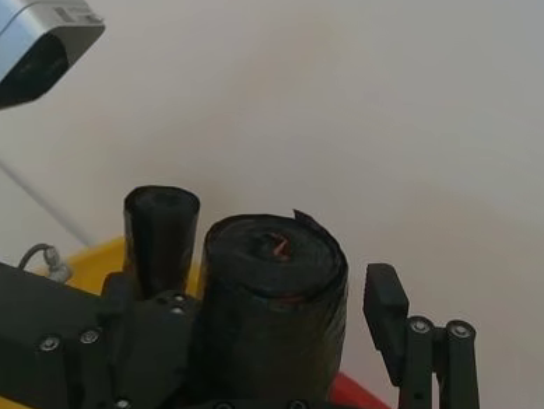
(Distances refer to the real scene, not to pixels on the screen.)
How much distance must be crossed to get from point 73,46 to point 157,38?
0.269m

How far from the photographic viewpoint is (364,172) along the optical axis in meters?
0.350

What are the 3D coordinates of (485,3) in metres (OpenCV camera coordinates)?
(0.106, -0.100, 0.275)

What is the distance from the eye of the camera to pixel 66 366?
13.9 centimetres

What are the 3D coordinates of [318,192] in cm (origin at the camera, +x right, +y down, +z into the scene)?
(3.0, -0.8, 37.6)

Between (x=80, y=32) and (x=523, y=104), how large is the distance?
216 mm

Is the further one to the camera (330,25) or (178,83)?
(178,83)

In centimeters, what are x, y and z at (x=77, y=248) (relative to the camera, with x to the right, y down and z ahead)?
(-20.7, 4.7, 57.5)

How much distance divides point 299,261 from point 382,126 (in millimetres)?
181

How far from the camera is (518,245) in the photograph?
0.994 feet

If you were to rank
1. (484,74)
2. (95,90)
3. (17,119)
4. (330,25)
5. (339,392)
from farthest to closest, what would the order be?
(17,119) > (95,90) > (339,392) > (330,25) > (484,74)

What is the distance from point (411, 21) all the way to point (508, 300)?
162mm

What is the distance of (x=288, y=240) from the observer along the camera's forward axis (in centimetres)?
18.1

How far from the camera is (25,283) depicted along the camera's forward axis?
8.45 inches

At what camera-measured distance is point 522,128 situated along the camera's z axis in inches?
11.16

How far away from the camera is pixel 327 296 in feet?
0.518

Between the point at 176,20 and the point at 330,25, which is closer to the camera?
the point at 330,25

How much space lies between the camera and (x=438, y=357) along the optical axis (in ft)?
0.500

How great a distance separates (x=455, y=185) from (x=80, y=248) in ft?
1.333

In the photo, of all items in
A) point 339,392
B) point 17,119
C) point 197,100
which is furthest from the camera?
point 17,119

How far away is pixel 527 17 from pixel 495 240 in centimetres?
11.7

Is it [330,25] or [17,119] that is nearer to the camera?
[330,25]

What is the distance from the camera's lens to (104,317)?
0.153 m
